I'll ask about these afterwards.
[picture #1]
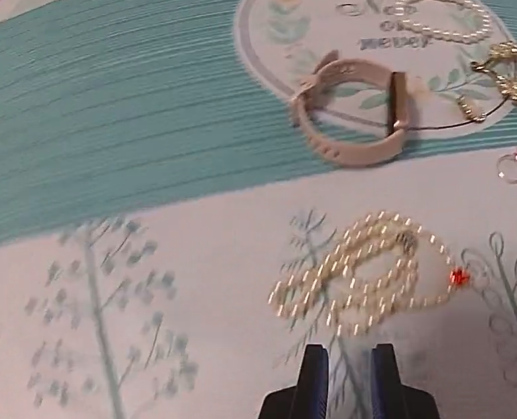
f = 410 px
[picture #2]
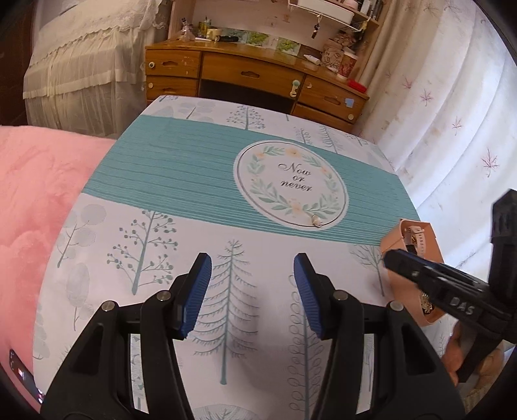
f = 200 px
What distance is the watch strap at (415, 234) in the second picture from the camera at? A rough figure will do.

23 cm.

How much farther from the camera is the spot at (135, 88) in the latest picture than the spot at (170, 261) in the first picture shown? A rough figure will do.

69 cm.

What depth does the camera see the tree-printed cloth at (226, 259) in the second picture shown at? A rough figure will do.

22 cm.

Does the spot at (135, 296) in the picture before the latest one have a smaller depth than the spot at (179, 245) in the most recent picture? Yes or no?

Yes.

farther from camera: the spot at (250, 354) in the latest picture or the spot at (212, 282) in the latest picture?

The spot at (212, 282) in the latest picture.

